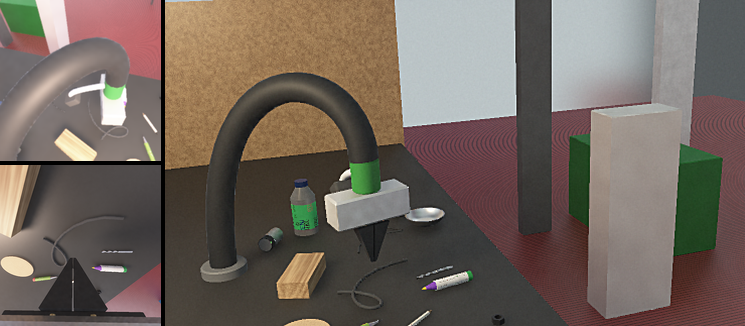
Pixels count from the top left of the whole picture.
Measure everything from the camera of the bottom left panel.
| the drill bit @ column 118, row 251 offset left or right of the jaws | right 120 mm |
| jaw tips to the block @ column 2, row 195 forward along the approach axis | 23 mm |
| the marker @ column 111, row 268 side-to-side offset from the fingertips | right 113 mm |
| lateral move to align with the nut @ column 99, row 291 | right 111 mm |
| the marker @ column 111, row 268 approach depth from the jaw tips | 38 mm |
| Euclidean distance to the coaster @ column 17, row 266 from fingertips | 194 mm |
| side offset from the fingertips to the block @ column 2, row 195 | left 101 mm |
